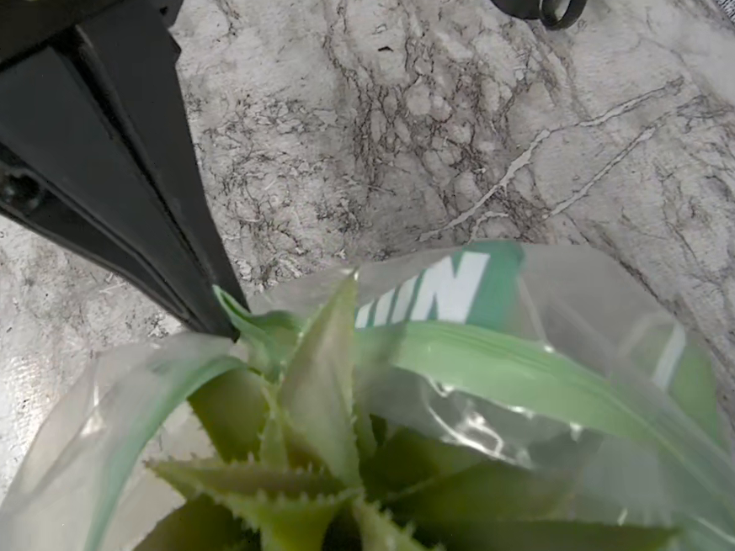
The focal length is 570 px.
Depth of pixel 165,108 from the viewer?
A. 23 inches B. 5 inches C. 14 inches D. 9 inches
B
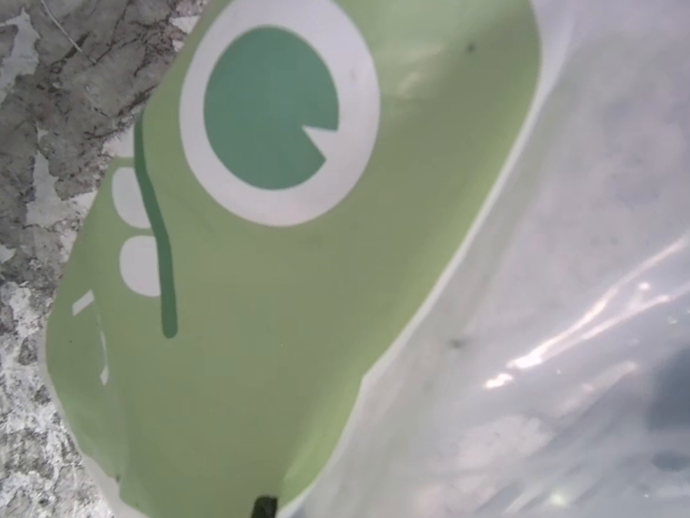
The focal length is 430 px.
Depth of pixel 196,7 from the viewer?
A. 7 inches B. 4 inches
A
